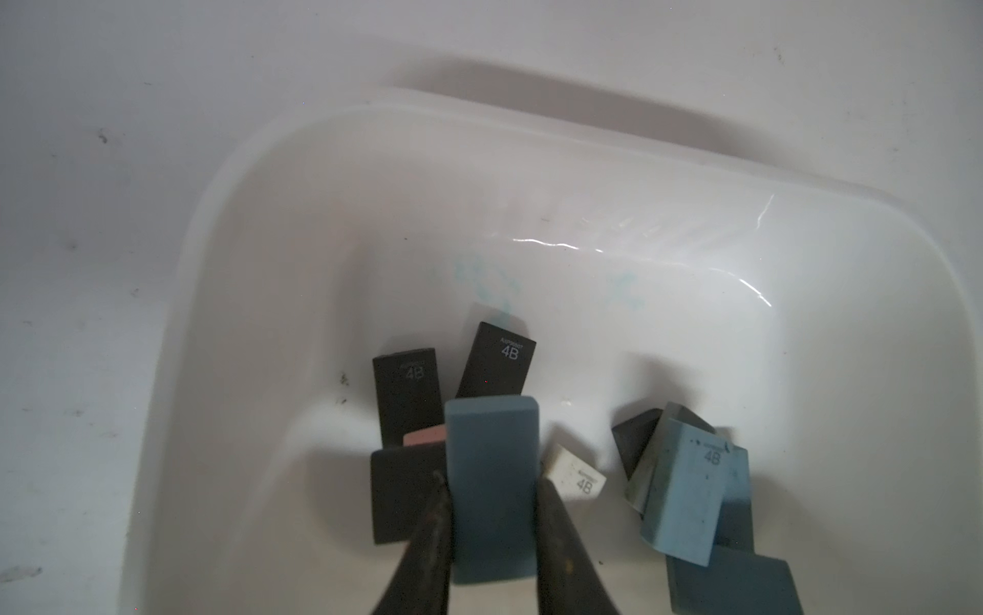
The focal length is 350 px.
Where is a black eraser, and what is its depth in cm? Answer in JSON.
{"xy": [401, 468], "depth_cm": 10.9}
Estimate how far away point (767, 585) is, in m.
0.133
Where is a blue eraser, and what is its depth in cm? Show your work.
Location: (493, 426)
Endpoints: (450, 491), (535, 487)
Span in pixels = sqrt((535 - 450)^2 + (491 - 487)^2) = 85 px
Actual span: about 2.2 cm
Depth = focal length * actual span / span in pixels = 350 * 2.2 / 85 = 9.1 cm
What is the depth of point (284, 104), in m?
0.152
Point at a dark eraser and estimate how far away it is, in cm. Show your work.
Location: (499, 357)
Endpoints: (468, 358), (525, 377)
Span in pixels = sqrt((525 - 468)^2 + (377 - 358)^2) = 60 px
Actual span: about 2.5 cm
Depth = focal length * actual span / span in pixels = 350 * 2.5 / 60 = 14.6 cm
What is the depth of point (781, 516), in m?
0.163
